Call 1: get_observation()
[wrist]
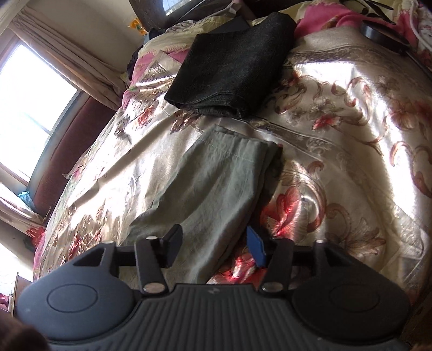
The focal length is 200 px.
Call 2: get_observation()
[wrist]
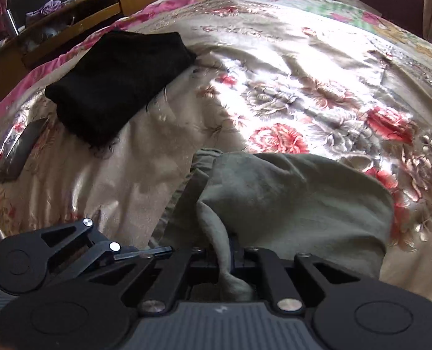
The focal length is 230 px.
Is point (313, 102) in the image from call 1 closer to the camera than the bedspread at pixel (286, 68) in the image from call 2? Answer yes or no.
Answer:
yes
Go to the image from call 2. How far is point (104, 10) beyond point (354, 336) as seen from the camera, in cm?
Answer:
91.7
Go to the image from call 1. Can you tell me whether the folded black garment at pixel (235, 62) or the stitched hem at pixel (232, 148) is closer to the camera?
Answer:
stitched hem
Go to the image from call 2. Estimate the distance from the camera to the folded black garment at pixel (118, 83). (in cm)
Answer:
30.9
